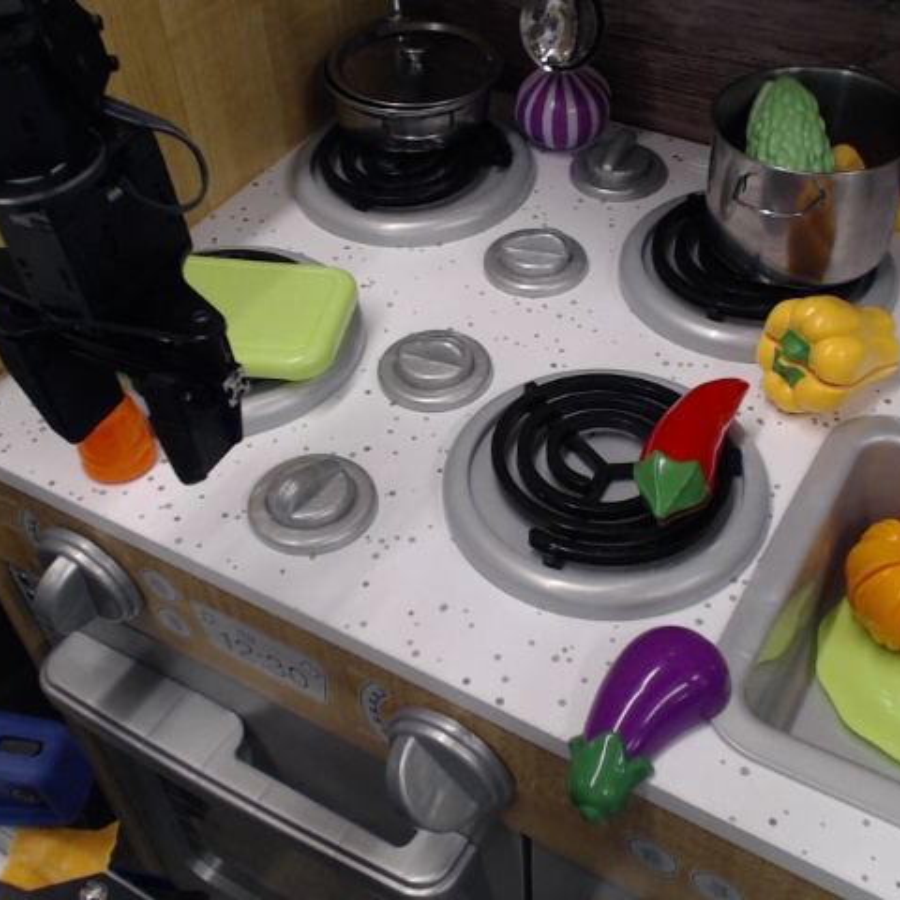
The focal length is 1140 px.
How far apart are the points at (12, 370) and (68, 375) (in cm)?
1.8
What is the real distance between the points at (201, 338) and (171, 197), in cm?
5.3
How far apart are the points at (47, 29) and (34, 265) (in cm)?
7.4
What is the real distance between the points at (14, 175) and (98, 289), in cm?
4.0
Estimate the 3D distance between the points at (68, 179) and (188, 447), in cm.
9.0
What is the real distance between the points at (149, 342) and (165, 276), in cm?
2.2
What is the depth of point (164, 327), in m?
0.331
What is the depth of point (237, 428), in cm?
38.1
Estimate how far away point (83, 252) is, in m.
0.324
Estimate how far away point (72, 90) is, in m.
0.301
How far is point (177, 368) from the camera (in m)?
0.340
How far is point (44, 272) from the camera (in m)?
0.332
